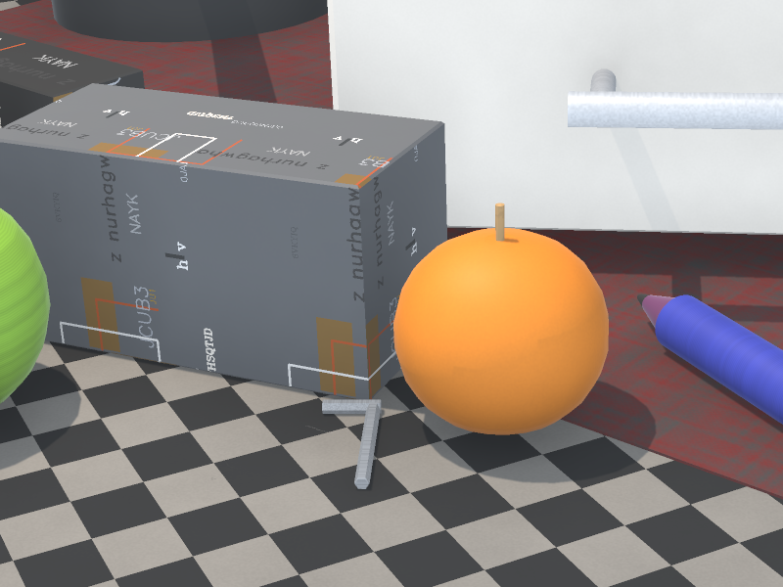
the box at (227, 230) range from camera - 456 millimetres
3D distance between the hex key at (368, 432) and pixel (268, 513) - 43 millimetres
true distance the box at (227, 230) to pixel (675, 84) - 155 millimetres
